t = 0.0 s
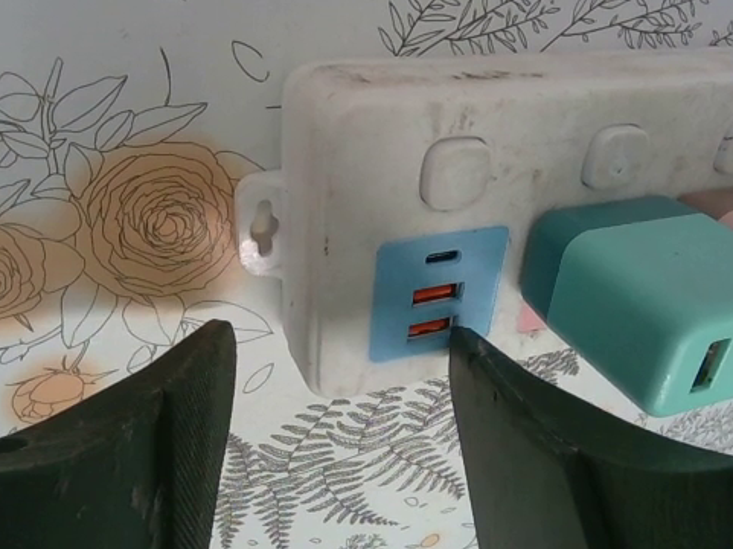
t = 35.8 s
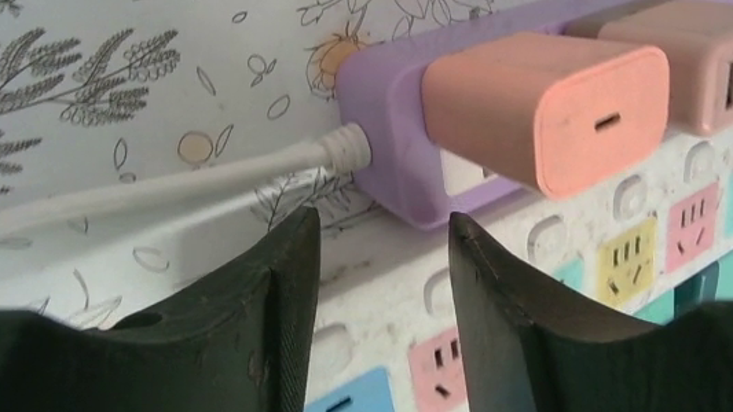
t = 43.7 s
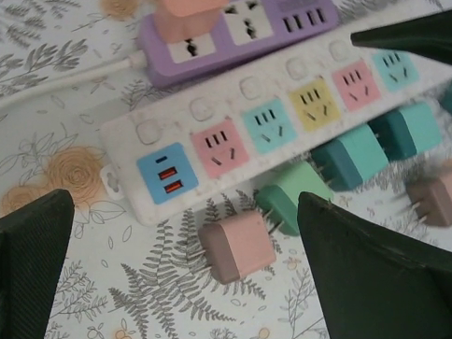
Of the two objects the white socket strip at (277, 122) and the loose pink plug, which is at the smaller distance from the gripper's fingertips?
the loose pink plug
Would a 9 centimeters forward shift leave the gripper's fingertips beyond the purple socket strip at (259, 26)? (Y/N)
N
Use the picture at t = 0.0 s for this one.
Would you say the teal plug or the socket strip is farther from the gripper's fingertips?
the teal plug
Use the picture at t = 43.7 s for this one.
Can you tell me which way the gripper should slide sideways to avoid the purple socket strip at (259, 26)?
left
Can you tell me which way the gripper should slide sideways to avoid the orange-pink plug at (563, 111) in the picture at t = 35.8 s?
left
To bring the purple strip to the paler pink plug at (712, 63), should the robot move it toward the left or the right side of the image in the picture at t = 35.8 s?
right
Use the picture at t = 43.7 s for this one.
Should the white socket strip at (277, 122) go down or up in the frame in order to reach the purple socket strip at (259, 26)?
up
